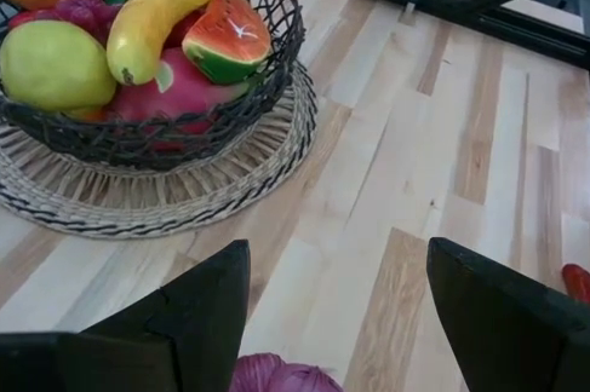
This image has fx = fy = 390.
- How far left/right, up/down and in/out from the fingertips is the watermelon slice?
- Left: 3.1 inches, up: 2.3 inches, forward: 10.4 inches
